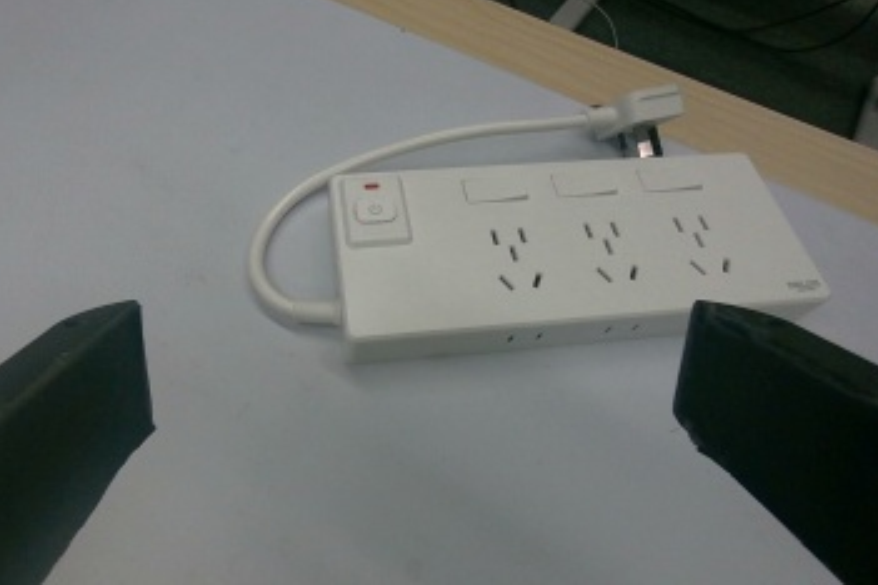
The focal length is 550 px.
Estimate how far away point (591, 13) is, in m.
1.382
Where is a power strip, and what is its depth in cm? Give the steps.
Location: (501, 258)
Endpoints: (339, 269), (792, 233)
Size in pixels = √((792 - 339)² + (269 - 233)²) = 454 px
Actual size ≈ 20.9 cm
Distance from the camera = focal length × actual size / size in pixels = 550 × 20.9 / 454 = 25.3 cm
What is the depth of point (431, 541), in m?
0.201
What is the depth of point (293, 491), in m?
0.207
